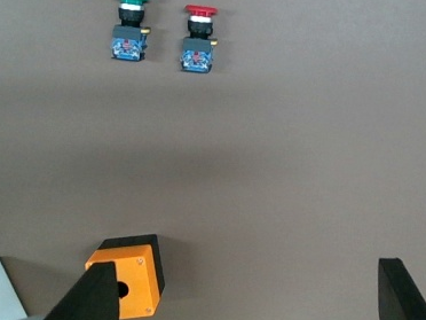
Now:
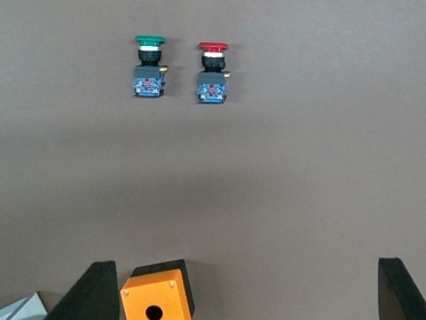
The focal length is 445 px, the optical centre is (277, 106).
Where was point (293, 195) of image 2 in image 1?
[276, 176]
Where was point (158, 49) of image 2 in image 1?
[141, 9]
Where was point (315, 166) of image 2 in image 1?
[302, 148]
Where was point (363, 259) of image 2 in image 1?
[347, 248]
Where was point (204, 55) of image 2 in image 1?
[190, 19]
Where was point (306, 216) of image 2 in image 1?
[288, 199]
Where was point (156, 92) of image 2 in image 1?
[135, 55]
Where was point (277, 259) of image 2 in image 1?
[254, 242]
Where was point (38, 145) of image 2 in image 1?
[6, 103]
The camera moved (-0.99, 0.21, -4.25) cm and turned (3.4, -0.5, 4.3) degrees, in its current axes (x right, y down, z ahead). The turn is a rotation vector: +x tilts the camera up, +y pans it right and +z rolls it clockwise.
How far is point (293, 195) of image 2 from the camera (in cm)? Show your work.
Match in image 1: (276, 176)
Lens distortion: small
Corrected for the turn = (276, 176) rotated by (-3.4, 0.5, -4.3) degrees = (286, 203)
Parallax in y = 203 − 195 = 8 px, too small to triangulate
Depth by eye ≈ 61.4 cm
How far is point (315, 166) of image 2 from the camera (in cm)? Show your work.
Match in image 1: (302, 148)
Lens distortion: small
Corrected for the turn = (302, 148) rotated by (-3.4, 0.5, -4.3) degrees = (310, 173)
Parallax in y = 173 − 166 = 7 px, too small to triangulate
Depth by eye ≈ 61.1 cm
